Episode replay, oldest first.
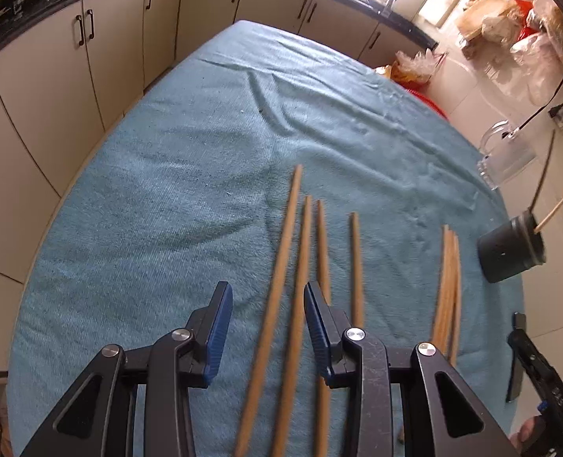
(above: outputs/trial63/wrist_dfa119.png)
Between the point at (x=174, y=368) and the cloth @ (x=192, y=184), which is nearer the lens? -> The point at (x=174, y=368) is closer to the camera.
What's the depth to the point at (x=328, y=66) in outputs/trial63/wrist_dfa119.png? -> The depth is 32.7 centimetres.
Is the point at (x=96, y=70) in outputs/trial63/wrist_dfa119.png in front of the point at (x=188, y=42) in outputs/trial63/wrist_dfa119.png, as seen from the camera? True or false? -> True.
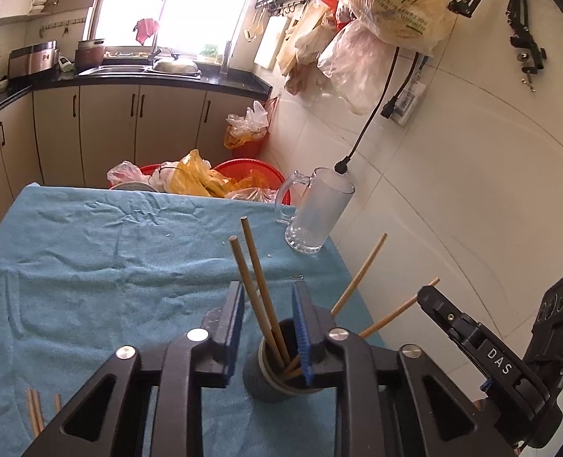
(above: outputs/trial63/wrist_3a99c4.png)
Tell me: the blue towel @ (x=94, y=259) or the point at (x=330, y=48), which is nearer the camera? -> The nearer one is the blue towel @ (x=94, y=259).
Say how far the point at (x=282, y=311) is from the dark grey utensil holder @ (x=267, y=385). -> Around 15.7 centimetres, point to point.
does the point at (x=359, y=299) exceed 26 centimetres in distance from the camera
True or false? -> True.
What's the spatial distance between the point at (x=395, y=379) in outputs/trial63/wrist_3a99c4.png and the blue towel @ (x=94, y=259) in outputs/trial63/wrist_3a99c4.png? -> The distance is about 38.9 centimetres.
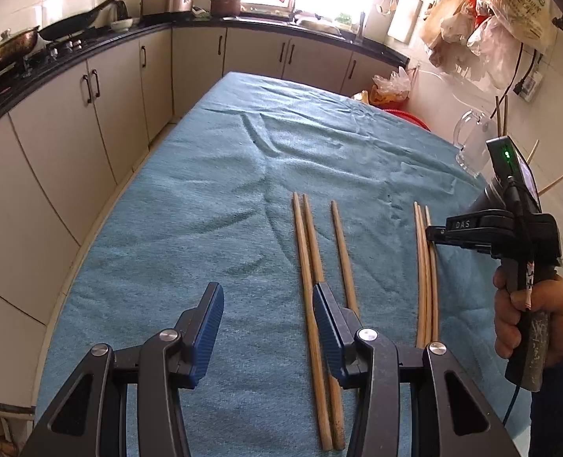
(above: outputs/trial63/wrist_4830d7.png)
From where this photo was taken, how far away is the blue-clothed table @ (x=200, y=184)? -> About 24.1 centimetres.
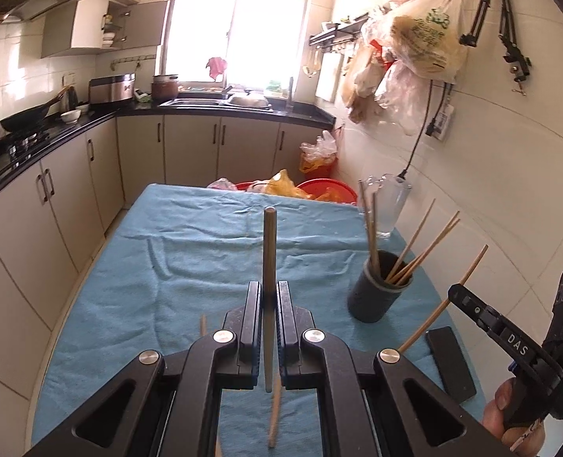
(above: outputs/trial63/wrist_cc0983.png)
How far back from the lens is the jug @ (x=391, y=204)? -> Maybe 55.6 centimetres.
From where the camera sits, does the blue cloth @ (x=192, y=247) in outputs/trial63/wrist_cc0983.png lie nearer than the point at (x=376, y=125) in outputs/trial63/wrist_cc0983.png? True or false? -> True.
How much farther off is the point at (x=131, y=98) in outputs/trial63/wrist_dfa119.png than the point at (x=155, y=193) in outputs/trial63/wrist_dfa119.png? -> By about 81.8 centimetres.
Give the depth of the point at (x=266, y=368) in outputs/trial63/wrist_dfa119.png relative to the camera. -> The camera is 12.9 centimetres from the point at (x=266, y=368) in outputs/trial63/wrist_dfa119.png.
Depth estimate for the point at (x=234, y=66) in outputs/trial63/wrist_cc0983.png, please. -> Approximately 162.6 centimetres.
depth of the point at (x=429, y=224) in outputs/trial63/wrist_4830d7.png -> Looks like 28.5 centimetres.
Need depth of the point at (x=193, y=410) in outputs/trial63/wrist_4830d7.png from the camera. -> 11.9 centimetres from the camera.
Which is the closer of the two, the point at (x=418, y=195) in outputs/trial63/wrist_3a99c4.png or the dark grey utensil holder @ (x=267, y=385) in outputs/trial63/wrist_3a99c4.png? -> The dark grey utensil holder @ (x=267, y=385) in outputs/trial63/wrist_3a99c4.png, it seems.
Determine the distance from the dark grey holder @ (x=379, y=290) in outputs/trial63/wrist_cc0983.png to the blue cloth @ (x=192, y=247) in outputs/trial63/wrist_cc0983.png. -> About 33.7 centimetres apart.
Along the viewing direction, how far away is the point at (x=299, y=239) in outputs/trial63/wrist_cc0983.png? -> 52.3 centimetres, roughly.
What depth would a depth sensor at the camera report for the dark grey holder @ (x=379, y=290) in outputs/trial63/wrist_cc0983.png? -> 32.8 centimetres or so.
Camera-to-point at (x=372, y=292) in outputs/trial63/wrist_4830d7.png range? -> Estimated at 20.8 centimetres.
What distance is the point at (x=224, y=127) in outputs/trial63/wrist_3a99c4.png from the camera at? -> It's 125.9 centimetres away.
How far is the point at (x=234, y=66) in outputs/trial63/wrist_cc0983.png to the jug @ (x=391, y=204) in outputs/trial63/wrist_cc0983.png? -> It comes to 177.2 centimetres.
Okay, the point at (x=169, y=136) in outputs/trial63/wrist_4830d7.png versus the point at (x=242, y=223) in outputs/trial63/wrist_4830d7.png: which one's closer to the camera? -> Should be the point at (x=242, y=223) in outputs/trial63/wrist_4830d7.png.
